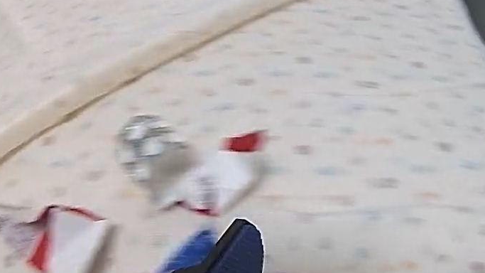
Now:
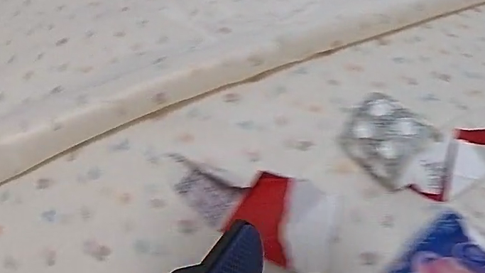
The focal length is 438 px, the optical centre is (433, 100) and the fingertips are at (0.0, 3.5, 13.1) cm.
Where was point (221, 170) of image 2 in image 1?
[30, 208]
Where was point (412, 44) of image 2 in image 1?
[221, 53]
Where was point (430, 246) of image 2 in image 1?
[183, 264]
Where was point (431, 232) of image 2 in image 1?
[180, 249]
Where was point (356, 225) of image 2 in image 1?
[130, 247]
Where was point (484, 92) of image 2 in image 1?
[289, 89]
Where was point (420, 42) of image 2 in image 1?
[229, 49]
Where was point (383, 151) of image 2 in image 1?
[137, 173]
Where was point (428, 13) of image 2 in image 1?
[237, 18]
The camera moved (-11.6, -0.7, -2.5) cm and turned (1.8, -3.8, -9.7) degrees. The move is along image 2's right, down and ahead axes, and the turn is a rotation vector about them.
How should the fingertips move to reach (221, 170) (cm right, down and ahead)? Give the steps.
In image 1: (30, 208)
Lens distortion: too large to triangulate
Depth by eye ≈ 20.4 cm
Right of the camera ≈ -10.9 cm
Down from the camera ≈ 3.6 cm
Offset = (right, down, depth) - fingertips = (-10.9, 3.6, 20.4) - (0.0, 3.5, 13.1) = (-10.9, 0.1, 7.3) cm
Is that point where the fingertips would close? no
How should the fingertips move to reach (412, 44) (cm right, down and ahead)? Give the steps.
In image 1: (221, 53)
Lens distortion: too large to triangulate
Depth by eye ≈ 33.8 cm
Right of the camera = (x - centre x) * depth / focal length = (412 - 433) * 33.8 / 438 = -1.6 cm
Down from the camera = (y - centre y) * depth / focal length = (44 - 100) * 33.8 / 438 = -4.3 cm
Offset = (right, down, depth) - fingertips = (-1.6, -4.3, 33.8) - (0.0, 3.5, 13.1) = (-1.6, -7.8, 20.7) cm
Is that point where the fingertips would close? no
